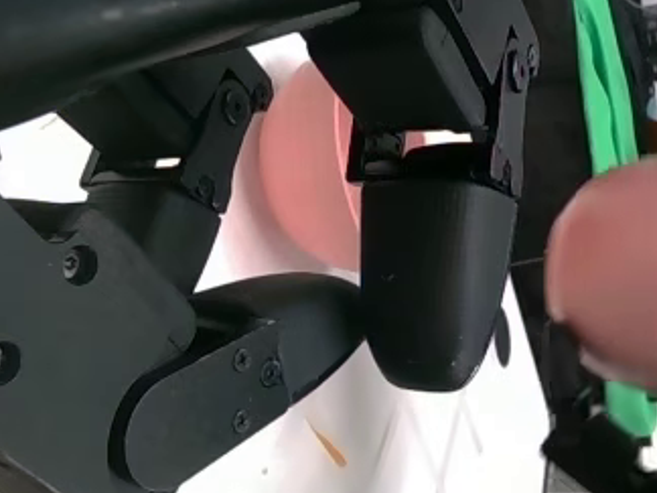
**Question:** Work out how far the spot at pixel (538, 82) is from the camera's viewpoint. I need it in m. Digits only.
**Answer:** 0.91

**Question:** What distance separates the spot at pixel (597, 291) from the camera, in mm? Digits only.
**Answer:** 366

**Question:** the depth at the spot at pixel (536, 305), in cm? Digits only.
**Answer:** 106

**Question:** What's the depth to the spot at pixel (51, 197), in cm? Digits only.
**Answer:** 27

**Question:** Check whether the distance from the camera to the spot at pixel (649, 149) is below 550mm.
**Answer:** No

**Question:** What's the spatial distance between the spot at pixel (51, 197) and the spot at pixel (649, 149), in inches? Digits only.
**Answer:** 48

